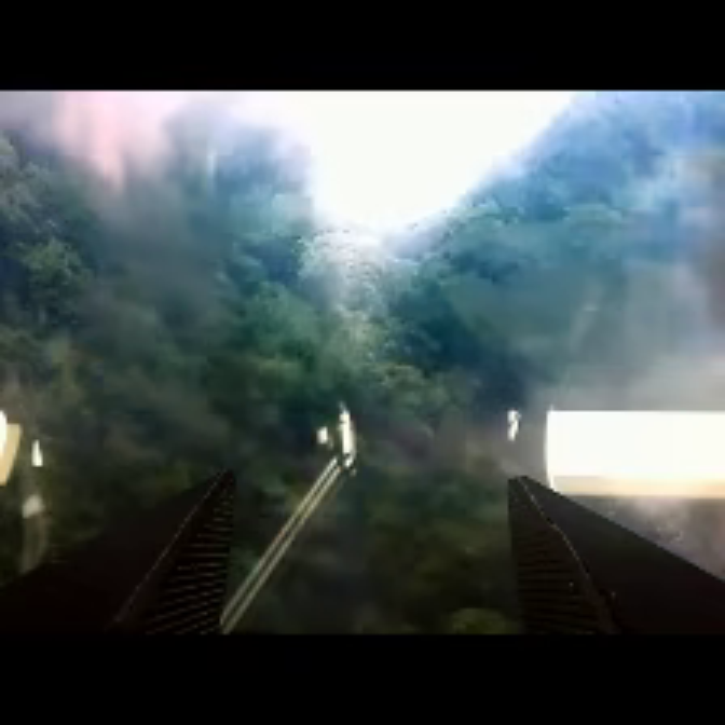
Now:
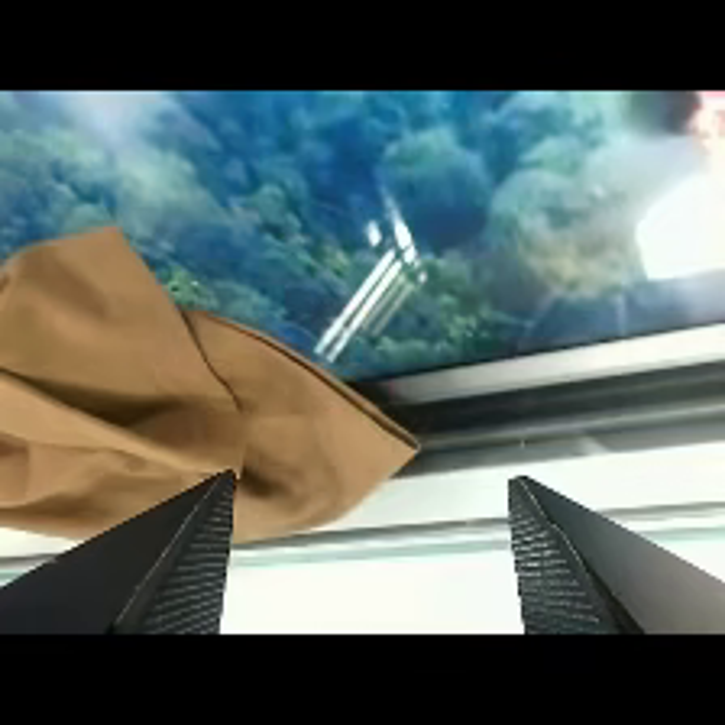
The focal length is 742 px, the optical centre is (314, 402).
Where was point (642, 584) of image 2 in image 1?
on the gripper
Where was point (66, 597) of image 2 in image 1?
on the gripper
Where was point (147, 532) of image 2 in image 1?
on the gripper
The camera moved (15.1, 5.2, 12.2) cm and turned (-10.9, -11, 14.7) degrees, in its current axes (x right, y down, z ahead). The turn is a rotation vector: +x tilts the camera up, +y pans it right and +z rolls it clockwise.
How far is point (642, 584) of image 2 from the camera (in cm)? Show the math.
In image 1: it moves with the camera, so can't triangulate
Depth by eye ≈ 12.3 cm
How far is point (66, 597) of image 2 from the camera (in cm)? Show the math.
In image 1: it moves with the camera, so can't triangulate
Depth by eye ≈ 11.3 cm
